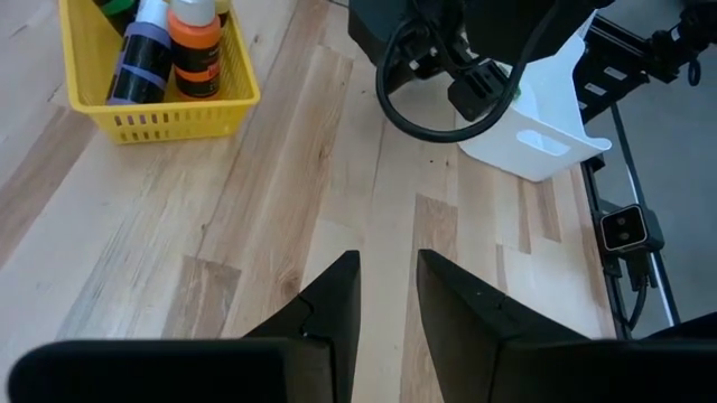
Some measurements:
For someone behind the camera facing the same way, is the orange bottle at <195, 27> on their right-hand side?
No
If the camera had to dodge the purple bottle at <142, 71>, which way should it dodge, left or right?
Right
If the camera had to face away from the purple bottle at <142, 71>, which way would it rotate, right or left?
Right
